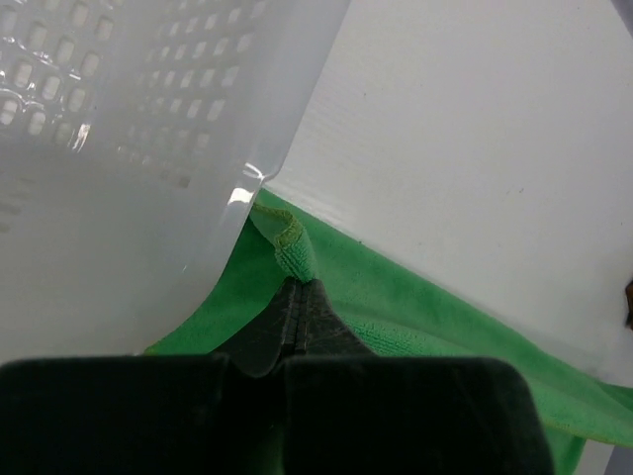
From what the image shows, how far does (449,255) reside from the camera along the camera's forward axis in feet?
0.980

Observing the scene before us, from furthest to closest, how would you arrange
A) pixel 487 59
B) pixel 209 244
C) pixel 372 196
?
pixel 487 59, pixel 372 196, pixel 209 244

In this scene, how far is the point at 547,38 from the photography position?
0.305m

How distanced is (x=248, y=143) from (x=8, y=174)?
112 mm

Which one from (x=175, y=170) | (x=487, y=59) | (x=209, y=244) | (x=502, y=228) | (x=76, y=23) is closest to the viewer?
(x=209, y=244)

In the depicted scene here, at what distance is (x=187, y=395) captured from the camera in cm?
3.2

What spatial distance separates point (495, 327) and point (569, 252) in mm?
142

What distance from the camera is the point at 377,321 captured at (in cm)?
24.1

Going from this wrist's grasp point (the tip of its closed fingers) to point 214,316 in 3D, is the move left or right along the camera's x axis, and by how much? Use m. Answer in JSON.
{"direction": "left", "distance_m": 0.048}

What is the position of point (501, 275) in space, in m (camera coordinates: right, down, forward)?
(0.161, 0.029, 0.338)

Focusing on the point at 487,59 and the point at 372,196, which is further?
the point at 487,59

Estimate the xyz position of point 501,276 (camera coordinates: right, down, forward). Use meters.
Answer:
(0.161, 0.029, 0.339)

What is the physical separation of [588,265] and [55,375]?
1.626 ft

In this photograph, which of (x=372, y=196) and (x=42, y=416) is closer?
(x=42, y=416)

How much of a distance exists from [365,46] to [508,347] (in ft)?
0.880

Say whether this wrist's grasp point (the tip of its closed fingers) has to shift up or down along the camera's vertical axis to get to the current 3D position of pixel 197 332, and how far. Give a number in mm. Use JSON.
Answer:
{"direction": "down", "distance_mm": 29}

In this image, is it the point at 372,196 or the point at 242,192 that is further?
the point at 372,196

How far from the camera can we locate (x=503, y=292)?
13.60 inches

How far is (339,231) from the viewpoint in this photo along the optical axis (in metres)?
0.242

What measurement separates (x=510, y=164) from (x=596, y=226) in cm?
17.3

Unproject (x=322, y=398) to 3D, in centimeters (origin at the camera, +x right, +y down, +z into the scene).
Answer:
(0.0, 1.3, 3.2)

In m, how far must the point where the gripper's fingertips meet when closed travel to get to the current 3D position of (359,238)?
0.108

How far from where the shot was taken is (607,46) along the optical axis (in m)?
0.348

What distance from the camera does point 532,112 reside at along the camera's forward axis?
314mm

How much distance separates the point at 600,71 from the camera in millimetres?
352

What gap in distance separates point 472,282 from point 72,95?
0.295 meters

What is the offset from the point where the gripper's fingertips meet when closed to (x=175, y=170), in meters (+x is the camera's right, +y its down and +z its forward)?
(-0.038, -0.038, -0.031)
